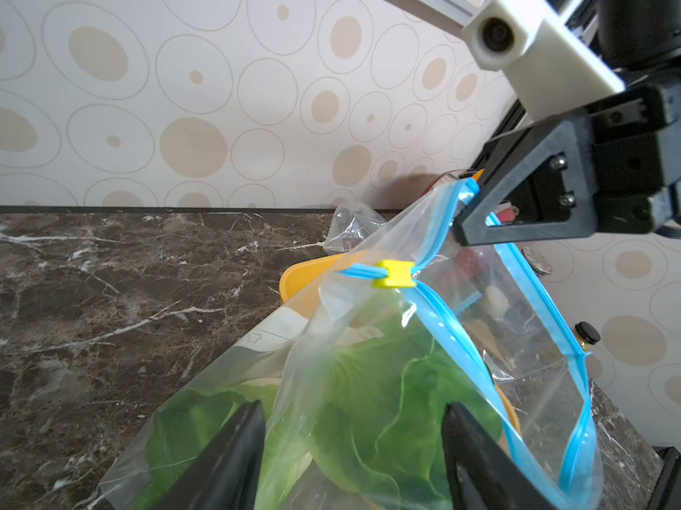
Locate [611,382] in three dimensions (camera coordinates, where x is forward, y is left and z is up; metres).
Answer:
(0.639, -0.631, -0.278)

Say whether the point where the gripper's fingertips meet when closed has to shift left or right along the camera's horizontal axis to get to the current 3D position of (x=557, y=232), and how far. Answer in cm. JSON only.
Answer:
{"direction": "right", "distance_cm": 12.2}

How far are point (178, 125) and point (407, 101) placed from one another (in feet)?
1.49

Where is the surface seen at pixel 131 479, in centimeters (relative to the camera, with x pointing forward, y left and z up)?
(28.2, 20.0, -20.2)

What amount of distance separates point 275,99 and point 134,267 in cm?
34.3

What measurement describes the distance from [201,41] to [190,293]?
0.34 metres

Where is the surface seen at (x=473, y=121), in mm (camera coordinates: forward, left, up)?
(741, -351, 331)

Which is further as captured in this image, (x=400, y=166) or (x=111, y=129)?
(x=400, y=166)

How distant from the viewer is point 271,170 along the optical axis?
0.61 meters

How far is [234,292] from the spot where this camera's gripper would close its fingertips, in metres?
0.40

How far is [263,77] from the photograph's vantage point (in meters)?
0.48

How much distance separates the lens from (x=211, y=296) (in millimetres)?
442

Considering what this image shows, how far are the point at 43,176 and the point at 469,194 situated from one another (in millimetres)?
598

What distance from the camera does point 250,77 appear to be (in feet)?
1.55

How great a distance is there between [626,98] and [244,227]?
536 millimetres

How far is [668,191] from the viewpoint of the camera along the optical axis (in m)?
0.14

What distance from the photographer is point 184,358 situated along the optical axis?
0.37 m

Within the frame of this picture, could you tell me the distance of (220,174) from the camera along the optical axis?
0.56m

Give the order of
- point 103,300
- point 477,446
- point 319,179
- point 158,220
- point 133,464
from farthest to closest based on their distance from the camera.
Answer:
point 319,179
point 158,220
point 103,300
point 133,464
point 477,446

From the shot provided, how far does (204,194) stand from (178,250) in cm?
14.5

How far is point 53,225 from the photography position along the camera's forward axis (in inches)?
17.01

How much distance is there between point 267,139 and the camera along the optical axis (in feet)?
1.83

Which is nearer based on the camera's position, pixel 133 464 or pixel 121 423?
pixel 133 464

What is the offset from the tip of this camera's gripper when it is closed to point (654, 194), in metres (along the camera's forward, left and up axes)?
(0.040, -0.152, 0.079)

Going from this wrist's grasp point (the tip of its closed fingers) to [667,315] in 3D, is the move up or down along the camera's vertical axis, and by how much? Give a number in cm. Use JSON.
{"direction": "down", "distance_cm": 6.7}

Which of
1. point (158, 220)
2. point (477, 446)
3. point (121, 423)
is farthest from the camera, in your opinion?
point (158, 220)

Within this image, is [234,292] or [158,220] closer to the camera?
[234,292]
